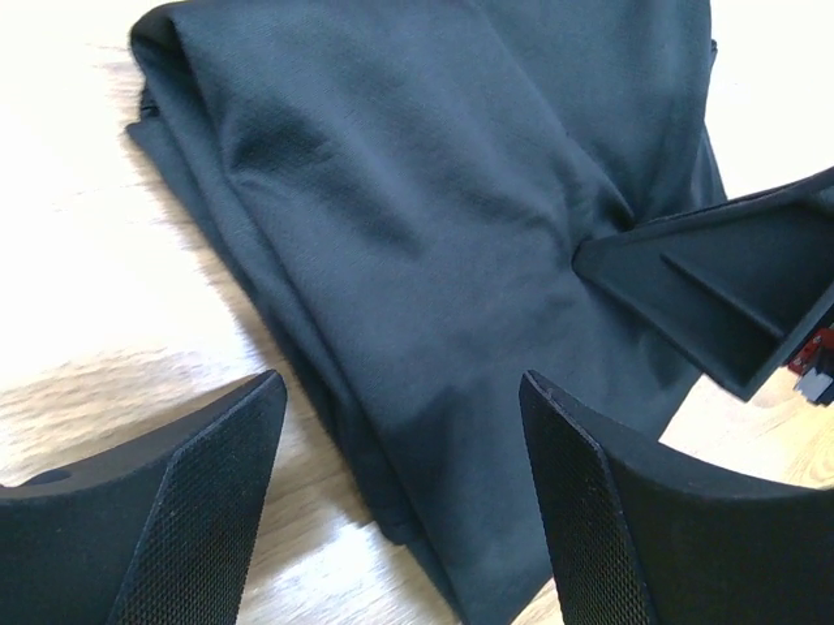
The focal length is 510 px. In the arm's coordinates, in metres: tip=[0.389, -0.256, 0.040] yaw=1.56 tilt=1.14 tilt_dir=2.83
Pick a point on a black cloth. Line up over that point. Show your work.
Black cloth: pixel (398, 168)
Spot straight below the gripper: (393, 383)
Gap right in the image ≈ -0.002 m
Gap up in the image ≈ 0.066 m
Image right, in the arm's axes = (cos(yaw), sin(yaw)) = (cos(1.56), sin(1.56)) = (0.011, 1.000)
Image up, in the arm's axes = (-sin(yaw), cos(yaw)) = (-1.000, 0.011)
Move = gap right · image right + gap up · image up = -0.002 · (0.011, 1.000) + 0.066 · (-1.000, 0.011) = (-0.066, -0.001) m
Goal = tip + move = (0.389, -0.256) + (-0.066, -0.001) = (0.323, -0.257) m
Distance to move = √((-0.066)² + (-0.001)²) = 0.066 m
Lined up before moving (within 0.02 m)? 0.066 ≥ 0.02, so no
